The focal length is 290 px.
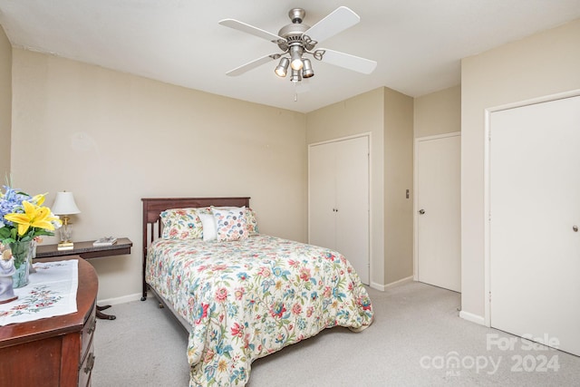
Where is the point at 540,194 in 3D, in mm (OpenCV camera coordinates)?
(2066, 7, 2383)

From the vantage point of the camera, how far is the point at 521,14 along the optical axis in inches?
83.8

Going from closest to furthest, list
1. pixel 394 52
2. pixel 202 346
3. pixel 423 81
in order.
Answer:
pixel 202 346 → pixel 394 52 → pixel 423 81

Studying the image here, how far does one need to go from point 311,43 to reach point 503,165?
79.0 inches

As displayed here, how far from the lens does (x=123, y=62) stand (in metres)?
2.96

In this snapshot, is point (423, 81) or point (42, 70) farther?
point (423, 81)

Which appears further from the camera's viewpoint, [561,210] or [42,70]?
[42,70]

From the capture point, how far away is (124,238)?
3139mm

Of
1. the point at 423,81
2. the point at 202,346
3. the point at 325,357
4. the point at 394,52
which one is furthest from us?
the point at 423,81

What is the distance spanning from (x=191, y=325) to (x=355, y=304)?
1347mm

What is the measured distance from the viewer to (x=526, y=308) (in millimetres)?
2453

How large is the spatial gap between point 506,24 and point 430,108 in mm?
1604

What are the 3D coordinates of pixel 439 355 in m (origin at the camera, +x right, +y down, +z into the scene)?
(1.12, 1.22, 2.17)

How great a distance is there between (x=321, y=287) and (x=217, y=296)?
0.89 m

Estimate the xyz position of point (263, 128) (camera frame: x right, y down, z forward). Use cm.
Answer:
(-40, -98, 434)

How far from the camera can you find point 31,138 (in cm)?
275

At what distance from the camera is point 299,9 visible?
2.02 meters

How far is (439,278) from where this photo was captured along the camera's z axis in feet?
12.4

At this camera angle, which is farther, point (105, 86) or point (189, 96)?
point (189, 96)

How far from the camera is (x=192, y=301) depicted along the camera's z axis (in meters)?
1.93

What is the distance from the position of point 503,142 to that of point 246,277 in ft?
8.20

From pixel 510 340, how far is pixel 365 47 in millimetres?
2822

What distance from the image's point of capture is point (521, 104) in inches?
97.2
